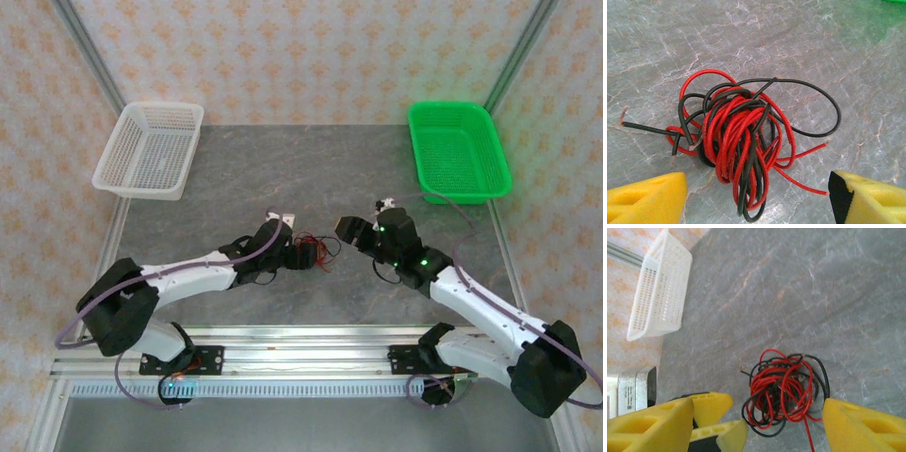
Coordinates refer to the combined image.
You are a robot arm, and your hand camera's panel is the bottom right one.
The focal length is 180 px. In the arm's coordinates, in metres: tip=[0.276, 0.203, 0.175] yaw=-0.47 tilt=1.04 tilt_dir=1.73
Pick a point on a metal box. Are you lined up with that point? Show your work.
Metal box: at (635, 389)
Spot straight below the gripper: (860, 401)
Gap right in the picture ~ -0.131 m
Gap up in the picture ~ 0.013 m
Picture right, in the arm's axes = (cos(yaw), sin(yaw)) = (cos(-0.47), sin(-0.47)) = (0.892, -0.453)
Picture up, in the arm's axes = (-sin(yaw), cos(yaw)) = (0.453, 0.892)
Move = gap right * picture right + gap up * picture up = -0.131 * (0.892, -0.453) + 0.013 * (0.453, 0.892) = (-0.111, 0.071) m
Target = tip + move = (0.276, 0.203) + (-0.111, 0.071) = (0.165, 0.274) m
Distance to move = sqrt((-0.111)**2 + 0.071**2) = 0.132 m
Lined up (within 0.02 m)? 0.132 >= 0.02, so no
